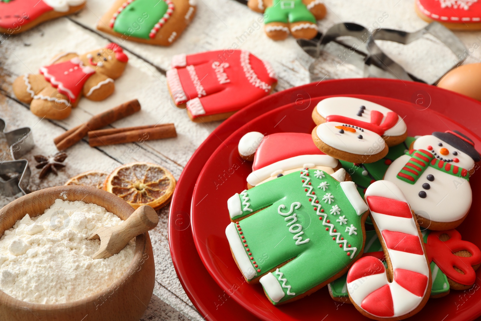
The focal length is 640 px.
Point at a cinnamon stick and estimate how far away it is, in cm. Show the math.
Pixel: (133, 135)
Edge pixels: (88, 141), (175, 130)
Span in pixels = √((175 - 88)² + (141 - 130)²) = 88 px
Physical span ≈ 6.8 cm
Distance = focal length · physical span / span in pixels = 640 · 6.8 / 88 = 49.5 cm
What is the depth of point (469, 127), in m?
0.439
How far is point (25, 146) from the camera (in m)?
0.487
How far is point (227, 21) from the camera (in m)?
0.577
